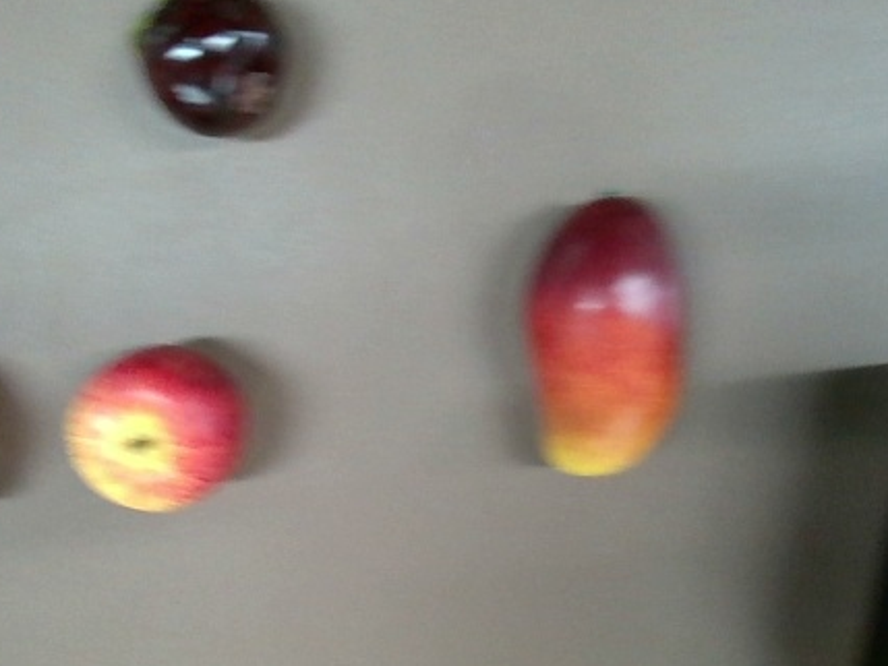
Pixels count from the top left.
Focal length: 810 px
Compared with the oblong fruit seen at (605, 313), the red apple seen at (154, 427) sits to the left in the photo.
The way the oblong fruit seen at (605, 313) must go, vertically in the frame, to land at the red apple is down.
